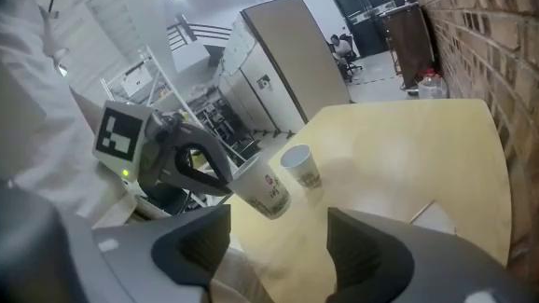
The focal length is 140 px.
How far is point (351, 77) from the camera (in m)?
3.230
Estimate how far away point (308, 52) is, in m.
1.640
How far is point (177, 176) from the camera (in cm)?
16.6
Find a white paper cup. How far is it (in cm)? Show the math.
Position in the image: (266, 190)
Endpoints: (248, 203), (276, 175)
Span in pixels = sqrt((276 - 248)**2 + (203 - 175)**2) = 40 px
Physical span ~ 5.4 cm
Distance from the camera = focal length * physical span / span in pixels = 140 * 5.4 / 40 = 18.9 cm
